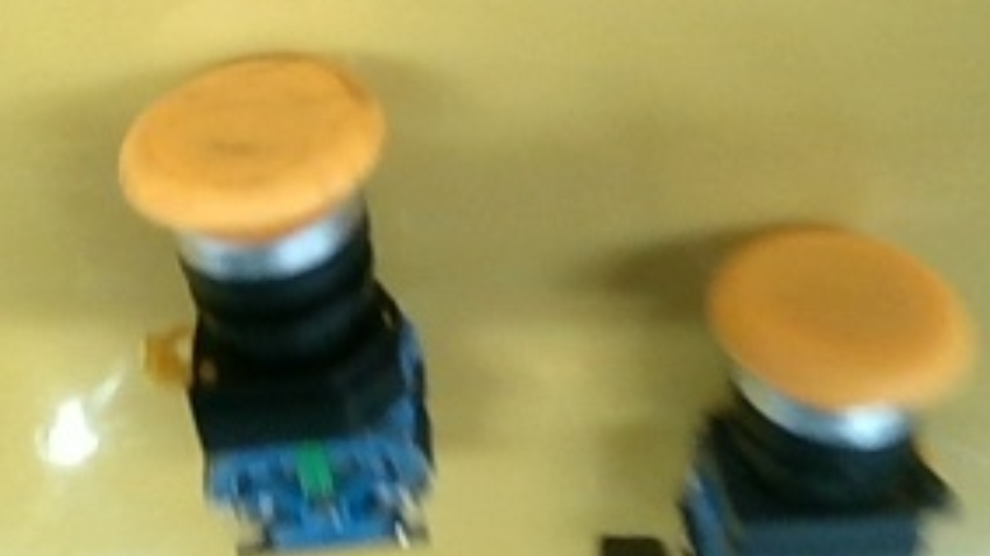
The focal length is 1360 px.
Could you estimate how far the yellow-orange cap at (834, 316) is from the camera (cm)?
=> ~21.3cm
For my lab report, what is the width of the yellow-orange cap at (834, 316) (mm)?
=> ~39mm
